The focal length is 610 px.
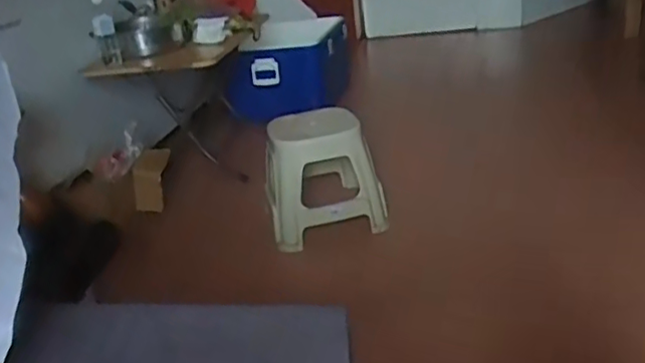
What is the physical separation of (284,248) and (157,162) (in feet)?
1.67

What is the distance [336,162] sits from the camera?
1.71 m

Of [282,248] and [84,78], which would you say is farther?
[84,78]

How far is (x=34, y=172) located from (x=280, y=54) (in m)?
1.21

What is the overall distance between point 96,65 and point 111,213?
45.5 cm

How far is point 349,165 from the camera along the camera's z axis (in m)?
1.70

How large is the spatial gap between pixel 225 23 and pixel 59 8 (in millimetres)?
514

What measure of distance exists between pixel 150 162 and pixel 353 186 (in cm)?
61.6

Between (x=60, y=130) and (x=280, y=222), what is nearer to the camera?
(x=280, y=222)

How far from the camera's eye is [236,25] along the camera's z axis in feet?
7.03

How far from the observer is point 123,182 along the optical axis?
72.98 inches

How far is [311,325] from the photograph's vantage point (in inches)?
18.58

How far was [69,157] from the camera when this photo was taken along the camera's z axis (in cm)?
186.6

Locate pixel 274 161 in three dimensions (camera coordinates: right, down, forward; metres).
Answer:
(-0.124, -0.051, 1.596)

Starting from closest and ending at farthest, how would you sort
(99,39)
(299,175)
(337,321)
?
(337,321)
(299,175)
(99,39)

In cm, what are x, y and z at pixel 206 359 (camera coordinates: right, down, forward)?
(-8.9, 13.6, 46.8)

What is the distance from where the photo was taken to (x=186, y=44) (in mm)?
2084

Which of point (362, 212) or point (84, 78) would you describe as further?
point (84, 78)

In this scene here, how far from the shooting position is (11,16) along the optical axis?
169.9cm

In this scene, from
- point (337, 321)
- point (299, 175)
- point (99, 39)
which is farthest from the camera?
point (99, 39)

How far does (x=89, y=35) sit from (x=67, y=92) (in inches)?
7.30

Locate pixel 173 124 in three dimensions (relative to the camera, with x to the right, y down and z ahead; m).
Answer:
(-0.506, -0.192, 2.076)

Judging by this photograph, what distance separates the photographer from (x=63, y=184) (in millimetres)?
1779
